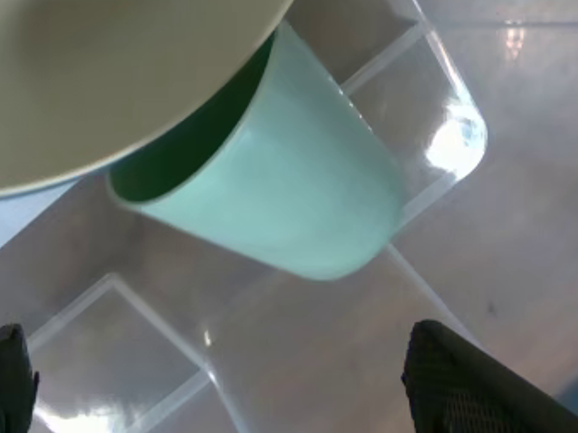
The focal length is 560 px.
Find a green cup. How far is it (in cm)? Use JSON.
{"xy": [273, 173], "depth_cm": 15.3}
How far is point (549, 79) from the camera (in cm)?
26.6
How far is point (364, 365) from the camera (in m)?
0.296
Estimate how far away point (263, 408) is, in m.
0.288
